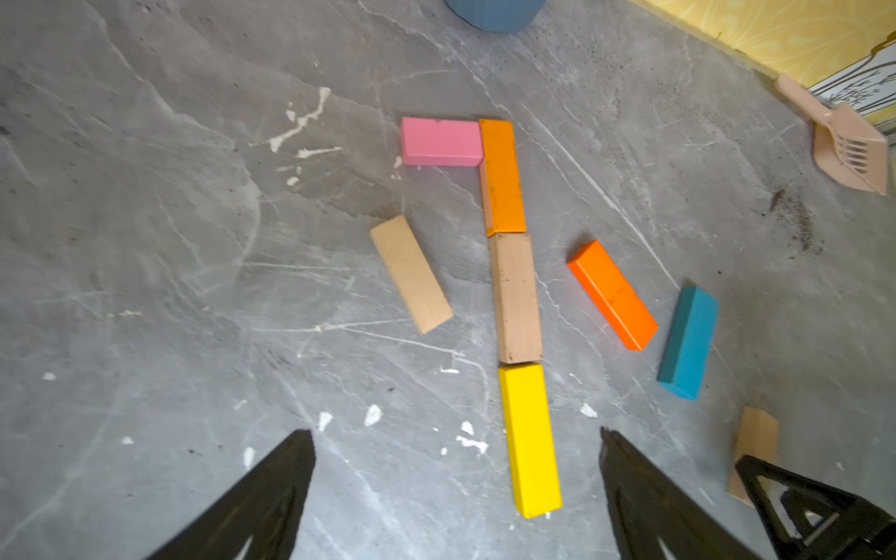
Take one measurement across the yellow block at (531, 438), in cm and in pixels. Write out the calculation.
Physical size: about 3.3 cm
Edge pixels: (507, 442), (553, 436)
Apparent size = sqrt((553 - 507)^2 + (442 - 436)^2) = 46 px
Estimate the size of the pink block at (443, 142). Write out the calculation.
Physical size: about 6.2 cm
Edge pixels: (402, 141), (482, 143)
Apparent size = sqrt((482 - 402)^2 + (143 - 141)^2) = 80 px
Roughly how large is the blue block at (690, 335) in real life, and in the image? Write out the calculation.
Physical size: about 9.2 cm
Edge pixels: (675, 394), (702, 289)
Apparent size = sqrt((702 - 675)^2 + (394 - 289)^2) = 108 px
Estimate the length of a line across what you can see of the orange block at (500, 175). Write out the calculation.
Physical size: about 8.6 cm
Edge pixels: (495, 120), (506, 232)
Apparent size = sqrt((506 - 495)^2 + (232 - 120)^2) = 113 px
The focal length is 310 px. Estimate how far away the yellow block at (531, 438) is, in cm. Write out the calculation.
Distance from the camera = focal length * physical size / apparent size = 310 * 3.3 / 46 = 22.2 cm
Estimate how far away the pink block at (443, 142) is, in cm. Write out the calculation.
Distance from the camera = focal length * physical size / apparent size = 310 * 6.2 / 80 = 24.0 cm
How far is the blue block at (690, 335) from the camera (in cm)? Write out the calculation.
Distance from the camera = focal length * physical size / apparent size = 310 * 9.2 / 108 = 26.4 cm
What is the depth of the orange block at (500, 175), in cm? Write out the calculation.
Distance from the camera = focal length * physical size / apparent size = 310 * 8.6 / 113 = 23.6 cm
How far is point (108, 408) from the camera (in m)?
0.168
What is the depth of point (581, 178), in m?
0.283
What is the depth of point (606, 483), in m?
0.090
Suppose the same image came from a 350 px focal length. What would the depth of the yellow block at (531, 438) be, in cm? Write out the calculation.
Distance from the camera = focal length * physical size / apparent size = 350 * 3.3 / 46 = 25.1 cm
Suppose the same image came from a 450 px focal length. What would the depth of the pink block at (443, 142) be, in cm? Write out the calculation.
Distance from the camera = focal length * physical size / apparent size = 450 * 6.2 / 80 = 34.9 cm
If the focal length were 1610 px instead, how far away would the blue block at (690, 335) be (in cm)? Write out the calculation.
Distance from the camera = focal length * physical size / apparent size = 1610 * 9.2 / 108 = 137.1 cm
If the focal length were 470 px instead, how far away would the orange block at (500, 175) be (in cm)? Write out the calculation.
Distance from the camera = focal length * physical size / apparent size = 470 * 8.6 / 113 = 35.8 cm
